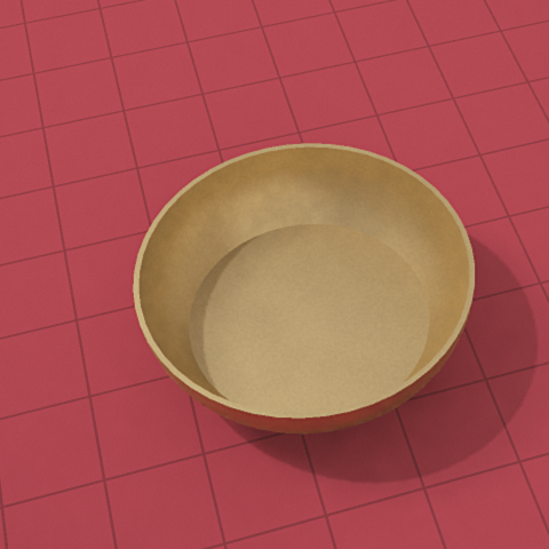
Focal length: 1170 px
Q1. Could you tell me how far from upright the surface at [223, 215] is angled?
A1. 30 degrees

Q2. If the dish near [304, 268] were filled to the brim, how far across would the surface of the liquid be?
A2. 0.08 m

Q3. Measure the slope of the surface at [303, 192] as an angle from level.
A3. 59 degrees

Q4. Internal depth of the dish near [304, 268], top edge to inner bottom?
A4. 0.02 m

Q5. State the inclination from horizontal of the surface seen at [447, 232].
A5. 77 degrees

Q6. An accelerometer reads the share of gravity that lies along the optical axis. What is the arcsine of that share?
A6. 53 degrees

